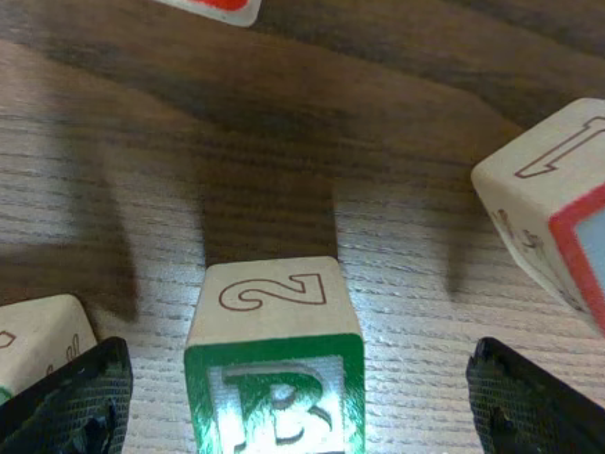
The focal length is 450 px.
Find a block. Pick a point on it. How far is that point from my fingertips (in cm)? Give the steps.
Where the fingertips would meet: pixel (292, 364), depth ≈ 9.5 cm
Block: pixel (276, 343), depth ≈ 7.4 cm
Ahead = object depth - fingertip depth = 7.4 - 9.5 = -2.1 cm
Right of the fingertips ≈ -0.2 cm
Down from the fingertips ≈ -1.1 cm
Straight-line distance = sqrt(ahead^2 + right^2 + down^2) = sqrt((-2.1)^2 + (-0.2)^2 + (-1.1)^2) = 2.4 cm
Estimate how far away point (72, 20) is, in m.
0.084
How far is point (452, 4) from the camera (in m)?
0.087
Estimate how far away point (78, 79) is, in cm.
8.7
